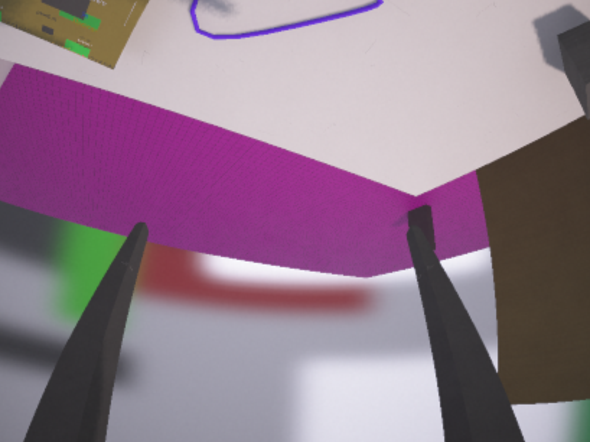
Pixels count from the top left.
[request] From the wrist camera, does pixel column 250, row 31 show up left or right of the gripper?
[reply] left
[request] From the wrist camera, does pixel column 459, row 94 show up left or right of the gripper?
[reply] right
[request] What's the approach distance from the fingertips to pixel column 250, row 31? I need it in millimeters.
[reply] 117 mm
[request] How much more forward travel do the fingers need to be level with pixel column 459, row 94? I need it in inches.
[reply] 5.0 in
